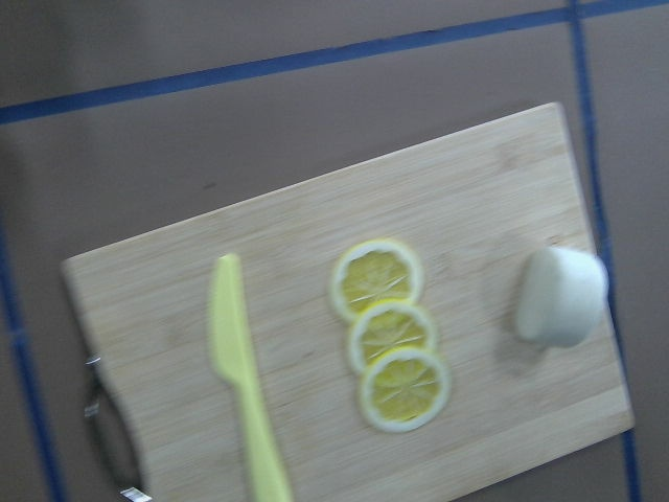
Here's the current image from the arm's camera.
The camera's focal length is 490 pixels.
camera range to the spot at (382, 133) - 32.8 centimeters.
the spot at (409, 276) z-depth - 32.2 centimeters.
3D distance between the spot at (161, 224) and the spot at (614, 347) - 32.6 centimeters.
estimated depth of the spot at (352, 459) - 33.1 centimeters.
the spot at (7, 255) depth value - 30.6 centimeters.
